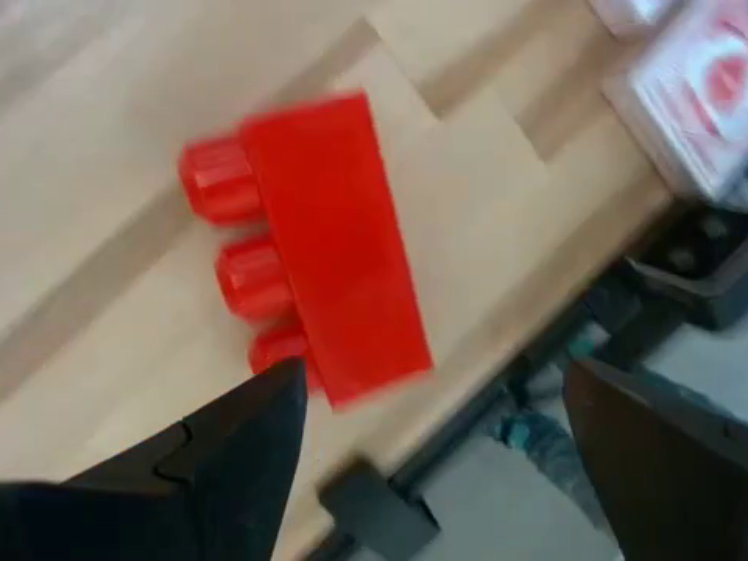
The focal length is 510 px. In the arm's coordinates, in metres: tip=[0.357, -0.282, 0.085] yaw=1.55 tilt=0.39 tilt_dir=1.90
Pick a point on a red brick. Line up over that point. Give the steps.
Red brick: at (309, 257)
Going straight down, the gripper lands at: (364, 309)
Gap right in the image ≈ -0.017 m
Gap up in the image ≈ 0.018 m
Image right, in the arm's axes = (cos(yaw), sin(yaw)) = (cos(1.55), sin(1.55)) = (0.021, 1.000)
Image up, in the arm's axes = (-sin(yaw), cos(yaw)) = (-1.000, 0.021)
Move = gap right · image right + gap up · image up = -0.017 · (0.021, 1.000) + 0.018 · (-1.000, 0.021) = (-0.018, -0.017) m
Target = tip + move = (0.357, -0.282) + (-0.018, -0.017) = (0.339, -0.299) m
Length of the move = √((-0.018)² + (-0.017)²) = 0.025 m
Lined up to begin with (within 0.02 m)? 0.025 ≥ 0.02, so no
